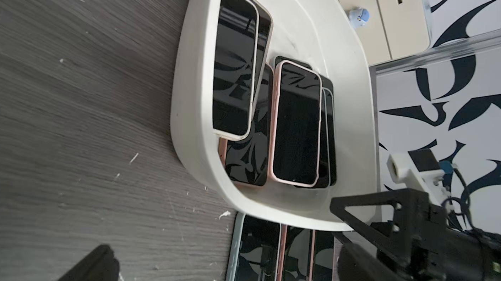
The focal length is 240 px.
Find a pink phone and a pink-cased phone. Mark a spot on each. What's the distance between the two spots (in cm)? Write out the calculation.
Pink phone: at (296, 103), depth ≈ 32.2 cm
Pink-cased phone: at (279, 66), depth ≈ 31.6 cm
Gap across the image ≈ 5.1 cm
Depth gap = 32.2 − 31.6 = 0.6 cm
Total distance = √(gap across the image² + depth gap²) = √(5.1² + 0.6²) = 5.1 cm
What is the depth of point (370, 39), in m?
0.43
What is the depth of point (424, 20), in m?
0.38
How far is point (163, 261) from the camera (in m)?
0.19
